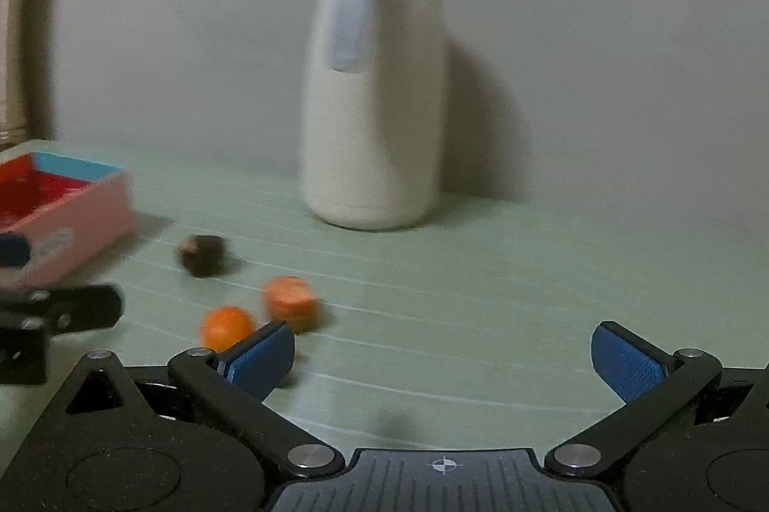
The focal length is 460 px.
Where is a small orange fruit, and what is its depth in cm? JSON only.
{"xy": [227, 326], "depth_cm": 21.7}
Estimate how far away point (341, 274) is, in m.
0.330
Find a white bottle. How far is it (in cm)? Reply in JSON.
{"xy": [382, 186], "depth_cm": 38.3}
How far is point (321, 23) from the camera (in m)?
0.351
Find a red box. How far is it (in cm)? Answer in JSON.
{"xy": [72, 205], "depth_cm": 25.6}
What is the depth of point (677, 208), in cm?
50.3
